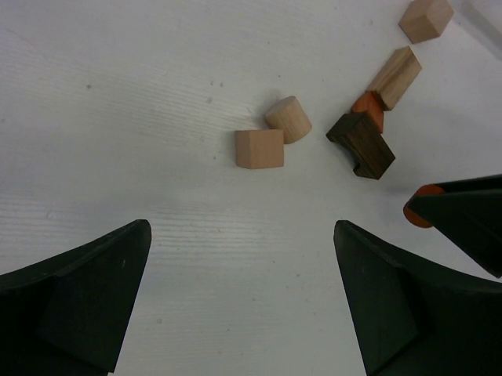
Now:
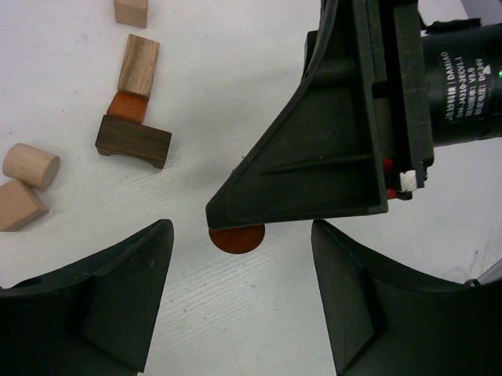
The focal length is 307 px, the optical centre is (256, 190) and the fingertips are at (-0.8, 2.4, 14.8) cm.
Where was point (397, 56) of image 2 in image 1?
out of view
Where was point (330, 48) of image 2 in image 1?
out of view
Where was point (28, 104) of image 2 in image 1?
[303, 58]
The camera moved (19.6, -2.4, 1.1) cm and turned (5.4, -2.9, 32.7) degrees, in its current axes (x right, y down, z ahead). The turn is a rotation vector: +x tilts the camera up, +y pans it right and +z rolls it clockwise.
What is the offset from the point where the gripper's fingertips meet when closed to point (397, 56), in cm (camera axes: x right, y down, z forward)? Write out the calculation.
In image 1: out of view, so can't triangulate
Depth by eye ≈ 13.2 cm
Right of the camera ≈ 6.2 cm
Down from the camera ≈ -5.9 cm
Offset = (right, down, depth) - fingertips = (6.2, -5.9, 13.2) - (-0.8, 2.4, 14.8) = (7.0, -8.3, -1.6) cm
Would the fingertips close on that exact spot? no
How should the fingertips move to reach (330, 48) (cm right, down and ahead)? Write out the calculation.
In image 1: out of view, so can't triangulate
Depth by eye ≈ 14.2 cm
Right of the camera = (x - centre x) · depth / focal length = (330 - 256) · 14.2 / 307 = 3.4 cm
Down from the camera = (y - centre y) · depth / focal length = (48 - 190) · 14.2 / 307 = -6.6 cm
Offset = (right, down, depth) - fingertips = (3.4, -6.6, 14.2) - (-0.8, 2.4, 14.8) = (4.2, -9.0, -0.6) cm
Would the fingertips close on that exact spot? no
